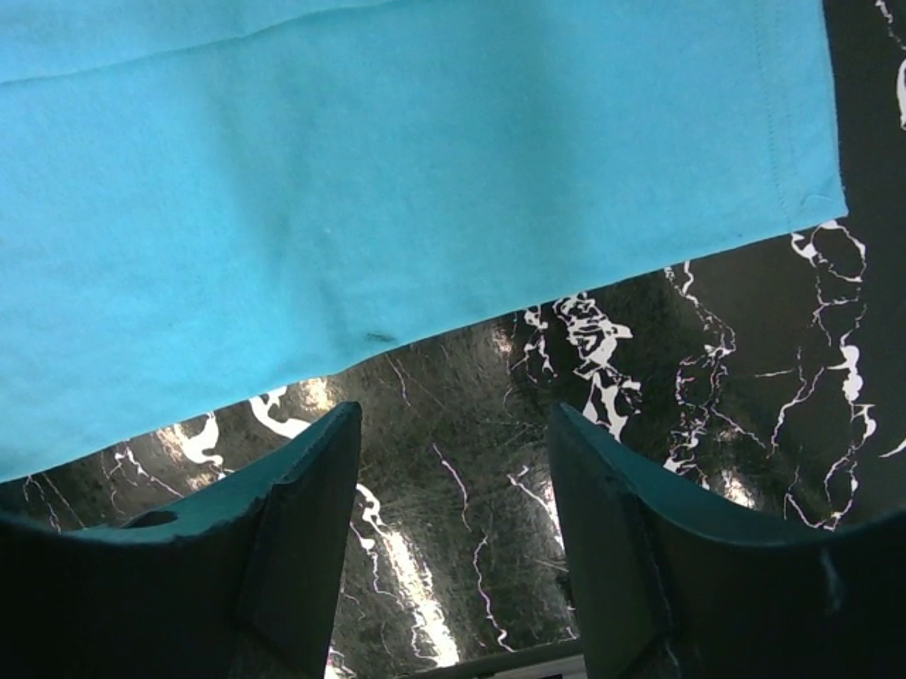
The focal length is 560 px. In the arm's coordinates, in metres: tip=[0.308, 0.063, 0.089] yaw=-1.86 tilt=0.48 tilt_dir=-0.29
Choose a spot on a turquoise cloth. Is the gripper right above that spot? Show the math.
Turquoise cloth: pixel (259, 194)
Spot straight below the gripper: (453, 319)
Offset right in the image: about -0.070 m
Offset up in the image: about 0.049 m
Image right, in the arm's axes = (cos(yaw), sin(yaw)) = (cos(-1.86), sin(-1.86)) = (-0.285, -0.958)
Image up, in the arm's axes = (-sin(yaw), cos(yaw)) = (0.958, -0.285)
Move = offset right * image right + offset up * image up = -0.070 * (-0.285, -0.958) + 0.049 * (0.958, -0.285) = (0.067, 0.053) m
Target = tip + move = (0.308, 0.063) + (0.067, 0.053) = (0.375, 0.116) m
Length of the move = sqrt(0.067^2 + 0.053^2) = 0.085 m
Lined up (within 0.02 m)? 0.085 >= 0.02, so no
